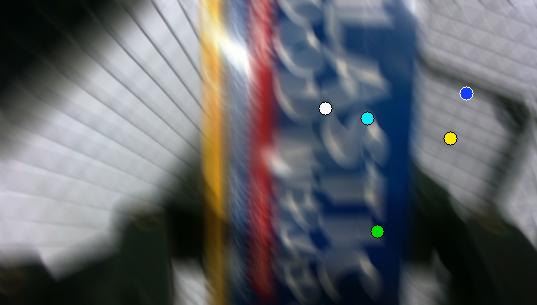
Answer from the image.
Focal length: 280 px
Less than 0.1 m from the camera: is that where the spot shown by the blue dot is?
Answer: no
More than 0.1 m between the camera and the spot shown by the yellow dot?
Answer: yes
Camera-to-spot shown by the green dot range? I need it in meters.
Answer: The distance from the camera to the spot shown by the green dot is 0.065 m.
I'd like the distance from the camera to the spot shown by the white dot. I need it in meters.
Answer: The picture puts the spot shown by the white dot at a depth of 0.061 m.
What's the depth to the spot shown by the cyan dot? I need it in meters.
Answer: The depth at the spot shown by the cyan dot is 0.062 m.
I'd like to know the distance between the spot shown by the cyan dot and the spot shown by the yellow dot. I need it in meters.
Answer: A straight line from the spot shown by the cyan dot to the spot shown by the yellow dot would be 0.182 m long.
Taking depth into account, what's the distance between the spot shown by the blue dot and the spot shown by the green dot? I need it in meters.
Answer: The spot shown by the blue dot and the spot shown by the green dot are 0.207 m apart.
